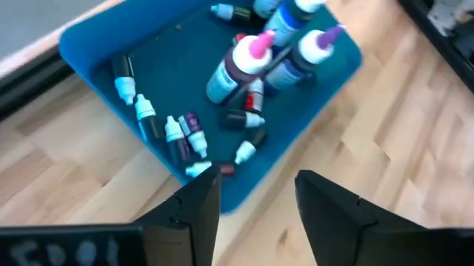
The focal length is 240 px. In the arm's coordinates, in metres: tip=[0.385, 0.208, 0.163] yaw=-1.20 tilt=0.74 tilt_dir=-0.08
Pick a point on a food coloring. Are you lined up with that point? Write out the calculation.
Food coloring: pixel (181, 137)
Where the gripper would land, going straight down: (195, 195)
Offset right in the image ≈ -0.021 m
Offset up in the image ≈ 0.054 m
Image right, in the arm's axes = (cos(yaw), sin(yaw)) = (cos(-1.20), sin(-1.20)) = (0.362, -0.932)
Image up, in the arm's axes = (-sin(yaw), cos(yaw)) = (0.932, 0.362)
Move = offset right × image right + offset up × image up = -0.021 × (0.362, -0.932) + 0.054 × (0.932, 0.362) = (0.043, 0.039) m
New position = tip + move = (0.385, 0.208) + (0.043, 0.039) = (0.428, 0.247) m
Length of the move = √(0.043² + 0.039²) = 0.058 m
Lined up (within 0.02 m)? 0.058 ≥ 0.02, so no
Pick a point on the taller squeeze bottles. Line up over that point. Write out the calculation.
Taller squeeze bottles: pixel (241, 63)
Where the gripper would land, going straight down: (195, 195)
Offset right in the image ≈ 0.012 m
Offset up in the image ≈ 0.097 m
Image right, in the arm's axes = (cos(yaw), sin(yaw)) = (cos(-1.20), sin(-1.20)) = (0.362, -0.932)
Image up, in the arm's axes = (-sin(yaw), cos(yaw)) = (0.932, 0.362)
Move = offset right × image right + offset up × image up = 0.012 × (0.362, -0.932) + 0.097 × (0.932, 0.362) = (0.095, 0.024) m
New position = tip + move = (0.385, 0.208) + (0.095, 0.024) = (0.480, 0.232) m
Length of the move = √(0.095² + 0.024²) = 0.098 m
Lined up before moving (within 0.02 m)? 0.098 ≥ 0.02, so no
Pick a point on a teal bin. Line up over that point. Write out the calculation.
Teal bin: pixel (170, 66)
Where the gripper would land, going straight down: (195, 195)
Offset right in the image ≈ -0.036 m
Offset up in the image ≈ 0.135 m
Image right, in the arm's axes = (cos(yaw), sin(yaw)) = (cos(-1.20), sin(-1.20)) = (0.362, -0.932)
Image up, in the arm's axes = (-sin(yaw), cos(yaw)) = (0.932, 0.362)
Move = offset right × image right + offset up × image up = -0.036 × (0.362, -0.932) + 0.135 × (0.932, 0.362) = (0.113, 0.082) m
New position = tip + move = (0.385, 0.208) + (0.113, 0.082) = (0.498, 0.290) m
Length of the move = √(0.113² + 0.082²) = 0.140 m
Lined up before moving (within 0.02 m)? 0.140 ≥ 0.02, so no
